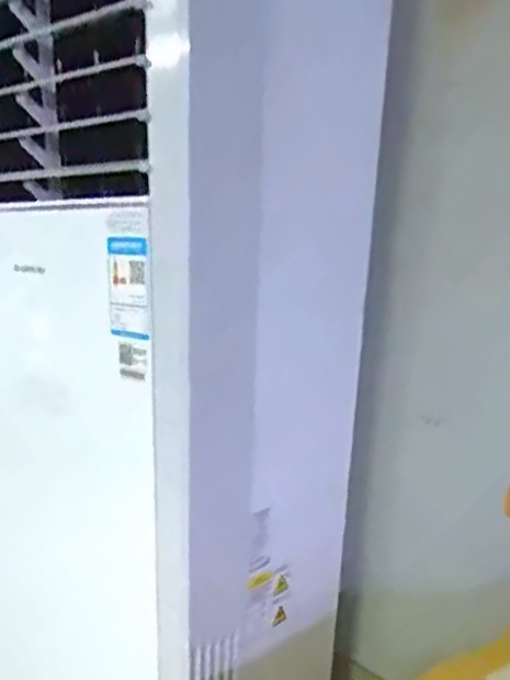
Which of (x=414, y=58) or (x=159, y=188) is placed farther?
(x=414, y=58)

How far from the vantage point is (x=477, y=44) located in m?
1.071

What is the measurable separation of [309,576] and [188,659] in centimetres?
25.5

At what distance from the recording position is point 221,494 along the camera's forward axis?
86.7 cm

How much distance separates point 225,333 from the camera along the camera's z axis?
791 millimetres

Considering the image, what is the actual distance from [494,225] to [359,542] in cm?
54.5

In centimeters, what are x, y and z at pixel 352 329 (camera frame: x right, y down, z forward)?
(13.2, -0.2, 103.3)

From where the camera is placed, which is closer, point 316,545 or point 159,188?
point 159,188

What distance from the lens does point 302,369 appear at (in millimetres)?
962

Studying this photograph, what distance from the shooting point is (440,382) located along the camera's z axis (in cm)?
117.5

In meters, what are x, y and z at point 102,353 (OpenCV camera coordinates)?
(-0.250, 0.030, 1.128)

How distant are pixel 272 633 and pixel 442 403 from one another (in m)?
0.466

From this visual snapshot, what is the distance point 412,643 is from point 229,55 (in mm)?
933

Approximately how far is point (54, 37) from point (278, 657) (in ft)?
3.088

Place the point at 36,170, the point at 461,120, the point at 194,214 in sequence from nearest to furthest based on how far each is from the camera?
the point at 194,214 → the point at 36,170 → the point at 461,120

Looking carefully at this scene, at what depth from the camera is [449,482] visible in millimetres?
1175

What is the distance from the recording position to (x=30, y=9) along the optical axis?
3.152 feet

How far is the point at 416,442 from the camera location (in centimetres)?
118.5

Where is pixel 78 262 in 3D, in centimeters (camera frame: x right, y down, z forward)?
(-24.6, -9.6, 98.1)

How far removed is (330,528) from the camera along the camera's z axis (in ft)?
3.575

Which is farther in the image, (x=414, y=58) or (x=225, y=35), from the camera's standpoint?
(x=414, y=58)

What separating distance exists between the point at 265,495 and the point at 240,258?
34.0 centimetres

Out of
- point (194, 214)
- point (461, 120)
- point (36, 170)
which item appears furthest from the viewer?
point (461, 120)
